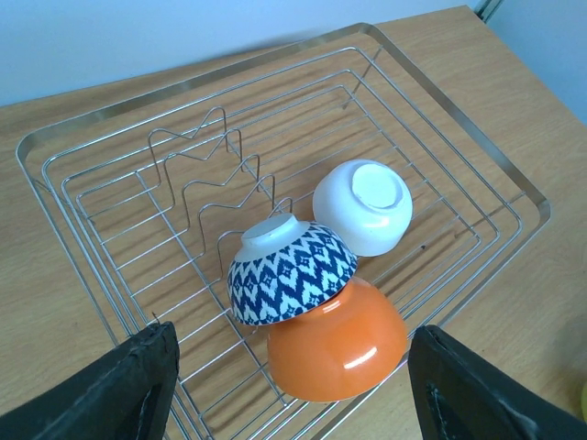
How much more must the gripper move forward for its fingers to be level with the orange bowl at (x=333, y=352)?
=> I'd say 0.110 m.
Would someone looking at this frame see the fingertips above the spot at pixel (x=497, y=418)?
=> Yes.
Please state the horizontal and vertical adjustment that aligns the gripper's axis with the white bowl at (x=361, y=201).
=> You'd move 0.065 m right and 0.069 m down.
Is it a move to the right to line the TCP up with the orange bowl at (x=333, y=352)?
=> Yes
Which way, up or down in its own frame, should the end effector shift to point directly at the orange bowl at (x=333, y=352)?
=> It's down in the gripper's frame.
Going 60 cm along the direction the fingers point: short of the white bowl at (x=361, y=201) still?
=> No
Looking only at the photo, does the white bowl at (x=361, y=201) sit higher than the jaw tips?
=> Yes.
